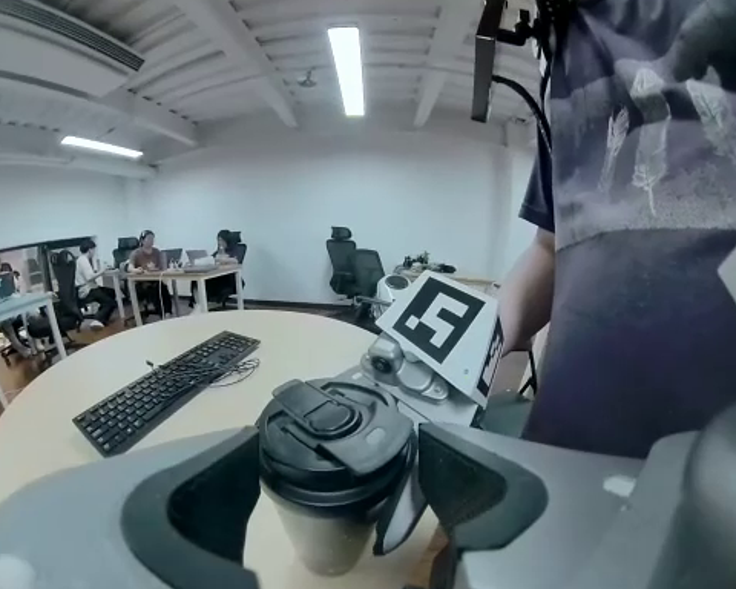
Operator: please estimate depth for the surface at (292, 263)
Use cm. Return JSON.
Robot: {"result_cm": 307.0}
Operator: Which is closer to the camera if you compare the surface at (180, 319) and the surface at (305, 276)? Return JSON.
Robot: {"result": "surface at (180, 319)"}
Operator: How far is the surface at (358, 428) from me, looking through this camera? Use cm. Return JSON.
Robot: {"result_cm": 9.5}
Operator: What's the camera depth reading for the surface at (466, 200)? Use cm. Return JSON.
Robot: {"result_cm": 295.8}
Operator: What is the distance between the camera and the surface at (442, 463)? Use cm. Return JSON.
Robot: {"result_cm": 6.6}
Operator: What distance separates the surface at (302, 402) from the camera? Use cm. Return JSON.
Robot: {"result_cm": 11.0}
